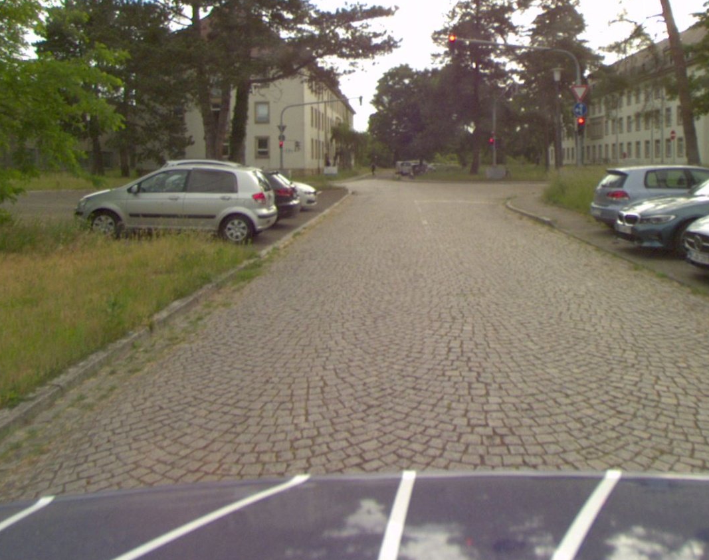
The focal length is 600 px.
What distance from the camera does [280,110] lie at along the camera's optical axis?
194 feet

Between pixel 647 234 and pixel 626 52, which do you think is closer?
pixel 647 234

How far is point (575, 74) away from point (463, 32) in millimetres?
11859

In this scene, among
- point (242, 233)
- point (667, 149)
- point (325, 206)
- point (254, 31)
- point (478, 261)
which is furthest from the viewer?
point (667, 149)

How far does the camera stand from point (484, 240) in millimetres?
12415

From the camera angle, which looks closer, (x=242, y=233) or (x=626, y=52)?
(x=242, y=233)

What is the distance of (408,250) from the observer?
447 inches

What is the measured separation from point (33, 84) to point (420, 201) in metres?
16.1

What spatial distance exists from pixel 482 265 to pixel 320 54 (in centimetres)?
2220

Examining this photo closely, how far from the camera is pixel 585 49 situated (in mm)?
44940

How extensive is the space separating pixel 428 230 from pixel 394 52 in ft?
61.3

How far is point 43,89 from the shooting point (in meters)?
11.4

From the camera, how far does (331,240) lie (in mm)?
13345

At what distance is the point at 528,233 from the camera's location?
13914mm

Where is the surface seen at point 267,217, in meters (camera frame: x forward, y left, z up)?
(12.00, 1.65, 1.26)

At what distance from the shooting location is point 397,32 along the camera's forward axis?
2889cm

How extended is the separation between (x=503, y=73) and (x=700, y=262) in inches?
1675

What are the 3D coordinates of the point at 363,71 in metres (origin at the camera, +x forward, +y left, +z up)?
(29.71, -0.51, 10.60)

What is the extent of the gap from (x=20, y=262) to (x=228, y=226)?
333cm

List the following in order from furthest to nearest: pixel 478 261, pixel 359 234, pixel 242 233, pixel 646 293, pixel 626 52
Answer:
pixel 626 52 > pixel 359 234 > pixel 242 233 > pixel 478 261 > pixel 646 293

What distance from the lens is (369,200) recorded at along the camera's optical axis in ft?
84.5

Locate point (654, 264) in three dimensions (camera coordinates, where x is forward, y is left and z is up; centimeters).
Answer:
(972, -500, 24)

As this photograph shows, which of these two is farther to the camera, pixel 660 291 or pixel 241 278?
pixel 241 278
